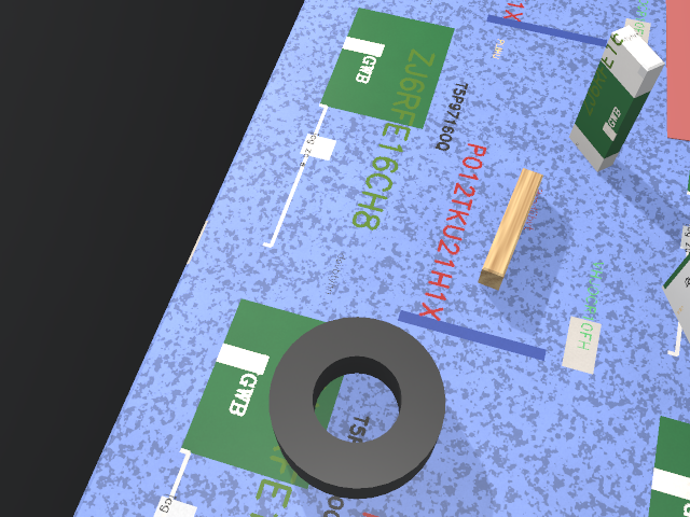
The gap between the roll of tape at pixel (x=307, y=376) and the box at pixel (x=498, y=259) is 4 cm.
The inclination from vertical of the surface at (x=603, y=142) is 0 degrees.
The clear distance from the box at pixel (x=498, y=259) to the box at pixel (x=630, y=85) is 3 cm.
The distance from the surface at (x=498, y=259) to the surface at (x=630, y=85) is 8 cm.
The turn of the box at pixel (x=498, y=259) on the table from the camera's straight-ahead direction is 25 degrees.
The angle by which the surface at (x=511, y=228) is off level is 0 degrees.
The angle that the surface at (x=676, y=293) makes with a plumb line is 0 degrees.
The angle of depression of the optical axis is 62 degrees.
